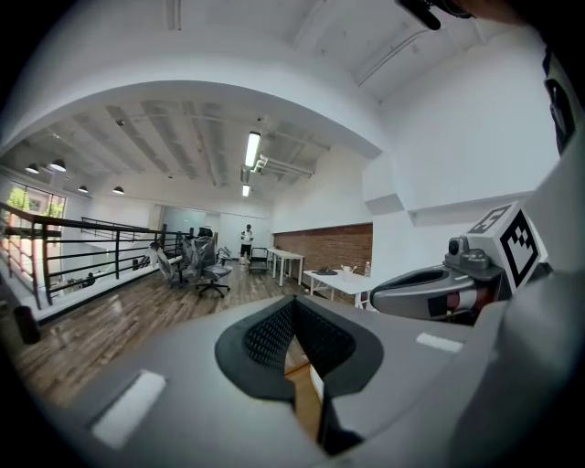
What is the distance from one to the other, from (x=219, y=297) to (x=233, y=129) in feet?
11.258

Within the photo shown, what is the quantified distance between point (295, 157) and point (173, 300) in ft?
12.116

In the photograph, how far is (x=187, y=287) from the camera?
7.083 feet

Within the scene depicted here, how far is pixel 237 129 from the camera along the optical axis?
250.6 cm

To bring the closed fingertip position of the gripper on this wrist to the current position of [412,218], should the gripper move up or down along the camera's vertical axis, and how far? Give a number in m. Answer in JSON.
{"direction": "up", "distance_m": 0.158}

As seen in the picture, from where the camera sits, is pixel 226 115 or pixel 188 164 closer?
pixel 226 115

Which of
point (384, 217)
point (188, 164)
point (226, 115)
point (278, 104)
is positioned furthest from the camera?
point (188, 164)

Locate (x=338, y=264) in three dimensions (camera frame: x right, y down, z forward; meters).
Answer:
(0.753, 0.607, 2.255)

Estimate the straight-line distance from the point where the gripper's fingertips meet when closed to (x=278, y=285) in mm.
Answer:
3419

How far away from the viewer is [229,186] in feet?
17.545

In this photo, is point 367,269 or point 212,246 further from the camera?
point 212,246

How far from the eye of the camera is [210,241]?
8.155 feet

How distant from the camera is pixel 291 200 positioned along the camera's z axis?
14.079 ft

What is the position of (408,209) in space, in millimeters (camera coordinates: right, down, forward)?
(1112, -190, 1123)

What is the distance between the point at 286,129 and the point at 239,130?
1094mm

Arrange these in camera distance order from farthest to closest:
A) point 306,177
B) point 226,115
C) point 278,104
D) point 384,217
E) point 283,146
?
point 306,177, point 283,146, point 226,115, point 384,217, point 278,104

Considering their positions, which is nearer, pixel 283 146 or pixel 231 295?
pixel 231 295

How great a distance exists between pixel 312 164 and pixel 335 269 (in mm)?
2526

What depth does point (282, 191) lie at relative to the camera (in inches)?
207.63

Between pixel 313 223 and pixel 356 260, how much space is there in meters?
1.256

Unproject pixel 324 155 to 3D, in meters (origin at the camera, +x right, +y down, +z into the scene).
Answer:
(0.651, -1.574, 2.722)

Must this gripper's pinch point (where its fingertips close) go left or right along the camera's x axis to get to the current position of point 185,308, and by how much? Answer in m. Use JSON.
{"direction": "left", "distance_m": 1.551}

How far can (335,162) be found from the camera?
94.00 inches

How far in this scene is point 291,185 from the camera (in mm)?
4470

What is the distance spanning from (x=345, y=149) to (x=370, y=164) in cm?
101.0

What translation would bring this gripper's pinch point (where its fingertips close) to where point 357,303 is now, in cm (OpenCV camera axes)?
(51.2, 55.6, 88.8)

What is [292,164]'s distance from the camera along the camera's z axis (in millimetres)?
2868
